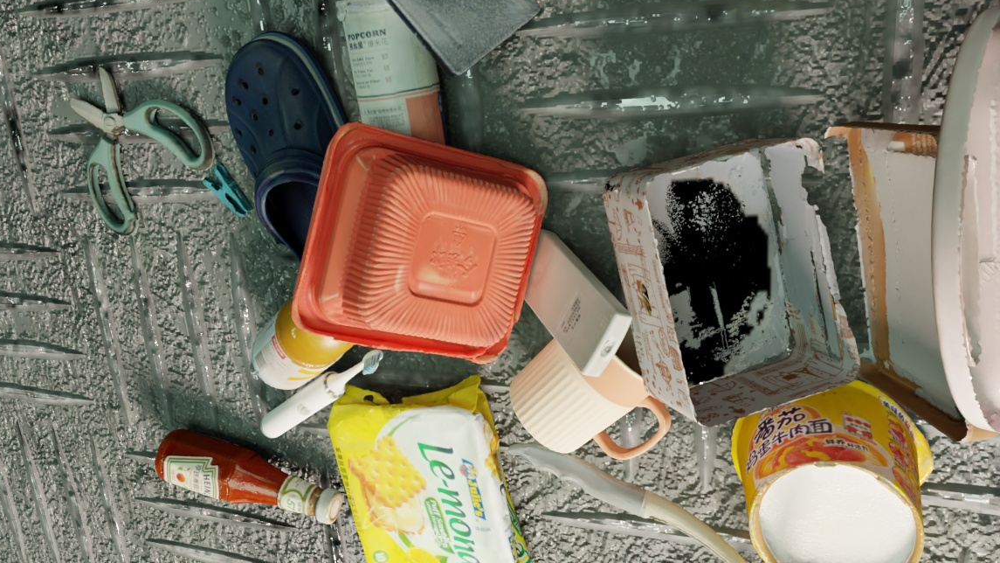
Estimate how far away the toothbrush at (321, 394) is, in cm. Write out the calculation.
Opposite edges: (262, 433), (381, 351)
Physical size across the view ≈ 13.6 cm
Apparent size = √((381 − 262)² + (433 − 351)²) = 145 px
Focal length ≈ 800 px
Depth = focal length × physical size / apparent size = 800 × 13.6 / 145 = 75.0 cm
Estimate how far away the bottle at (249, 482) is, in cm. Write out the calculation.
Opposite edges: (158, 449), (341, 509)
Physical size across the view ≈ 20.2 cm
Apparent size = √((341 − 158)² + (509 − 449)²) = 193 px
Depth = focal length × physical size / apparent size = 800 × 20.2 / 193 = 83.7 cm
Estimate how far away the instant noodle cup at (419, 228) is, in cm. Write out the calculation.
Opposite edges: (309, 222), (529, 275)
Physical size across the view ≈ 16.9 cm
Apparent size = √((529 − 309)² + (275 − 222)²) = 226 px
Depth = focal length × physical size / apparent size = 800 × 16.9 / 226 = 59.8 cm
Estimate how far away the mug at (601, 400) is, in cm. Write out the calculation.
Opposite edges: (511, 405), (665, 406)
Physical size across the view ≈ 12.4 cm
Apparent size = √((665 − 511)² + (406 − 405)²) = 154 px
Depth = focal length × physical size / apparent size = 800 × 12.4 / 154 = 64.4 cm
